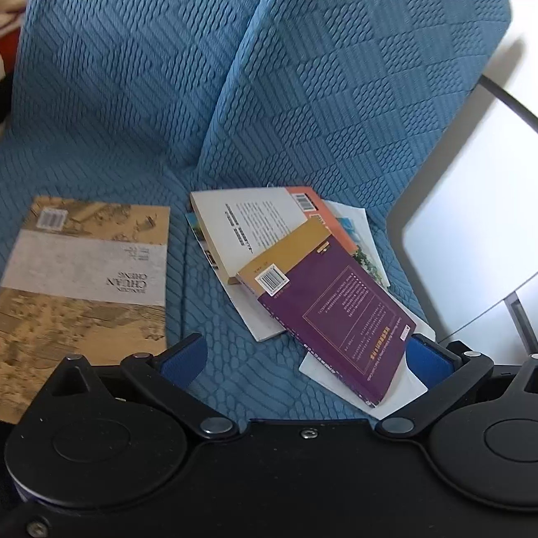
Query: Longest side of the book near (306,279) — how long? Roughly is fine. Spell it out.
Result: Twenty-two centimetres.
Query: What is the distance between the camera and the blue quilted seat near (140,102)? Roughly is fine. Spell it out.
Result: Thirty-five centimetres.
